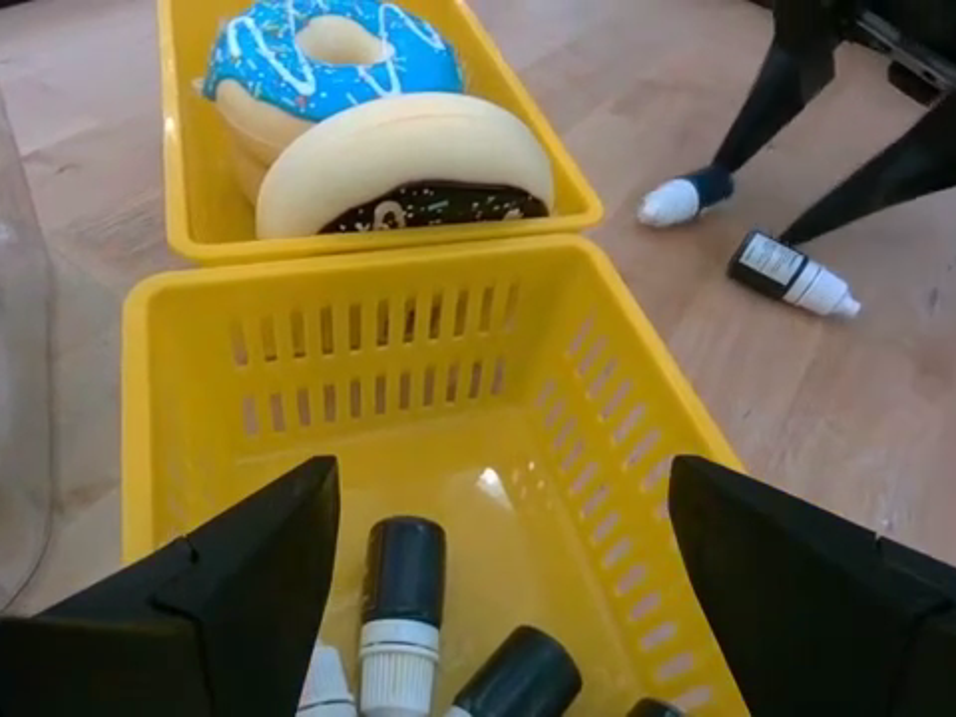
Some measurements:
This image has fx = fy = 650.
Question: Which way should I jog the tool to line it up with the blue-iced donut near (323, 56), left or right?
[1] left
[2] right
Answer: 1

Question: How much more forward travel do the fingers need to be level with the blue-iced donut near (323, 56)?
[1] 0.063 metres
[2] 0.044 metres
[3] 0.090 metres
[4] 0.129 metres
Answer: 4

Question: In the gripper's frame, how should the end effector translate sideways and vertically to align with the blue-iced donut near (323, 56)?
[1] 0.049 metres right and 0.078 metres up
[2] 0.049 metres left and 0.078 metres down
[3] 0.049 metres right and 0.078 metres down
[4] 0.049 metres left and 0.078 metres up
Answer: 4

